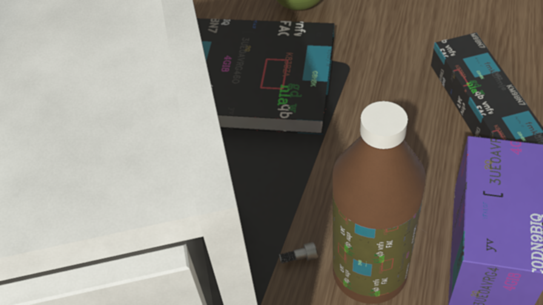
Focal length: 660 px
point (x=125, y=137) compared to the box at (x=483, y=91), nearer: Point (x=125, y=137).
depth at the bottle at (x=376, y=207): 458mm.
d(the box at (x=483, y=91), the bottle at (x=376, y=207)): 271mm.
line length the bolt at (x=300, y=253) to point (x=329, y=69): 245mm.
